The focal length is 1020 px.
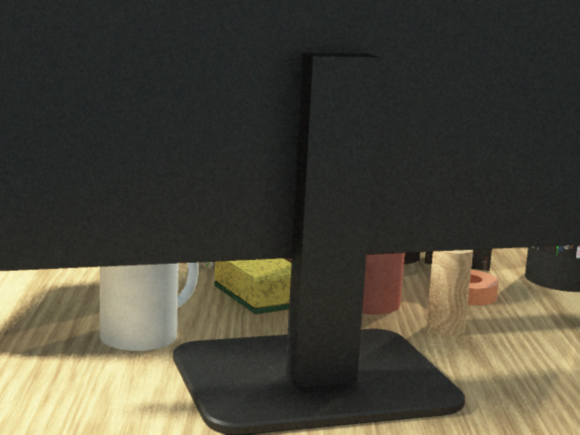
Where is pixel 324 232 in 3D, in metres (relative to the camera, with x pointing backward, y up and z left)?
(-0.807, -0.012, -0.028)

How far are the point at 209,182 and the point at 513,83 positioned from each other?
0.269m

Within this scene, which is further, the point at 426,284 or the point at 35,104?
the point at 426,284

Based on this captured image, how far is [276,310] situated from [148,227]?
27.6cm

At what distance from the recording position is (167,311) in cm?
92.4

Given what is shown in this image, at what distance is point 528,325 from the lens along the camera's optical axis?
3.387 feet

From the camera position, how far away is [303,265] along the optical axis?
0.809m

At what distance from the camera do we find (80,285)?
1.081 metres

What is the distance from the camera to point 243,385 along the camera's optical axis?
83.5 centimetres

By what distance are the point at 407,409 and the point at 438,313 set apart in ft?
0.647

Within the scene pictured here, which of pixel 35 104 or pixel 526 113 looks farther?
pixel 526 113

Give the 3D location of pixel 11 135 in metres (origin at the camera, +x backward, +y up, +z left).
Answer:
(-0.740, 0.060, 0.203)

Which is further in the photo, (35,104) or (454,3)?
(454,3)

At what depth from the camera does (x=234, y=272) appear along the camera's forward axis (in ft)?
3.456

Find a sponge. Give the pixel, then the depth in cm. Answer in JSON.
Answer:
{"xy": [256, 283], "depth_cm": 101.4}

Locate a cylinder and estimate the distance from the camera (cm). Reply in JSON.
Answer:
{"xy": [449, 292], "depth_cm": 98.3}

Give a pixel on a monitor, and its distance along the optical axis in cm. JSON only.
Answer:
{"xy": [296, 162], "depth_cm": 81.3}

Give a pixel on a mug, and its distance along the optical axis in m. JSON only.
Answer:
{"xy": [141, 304], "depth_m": 0.908}

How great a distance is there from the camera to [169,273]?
3.003 ft

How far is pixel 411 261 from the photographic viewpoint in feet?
3.820

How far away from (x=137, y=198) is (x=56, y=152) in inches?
2.79
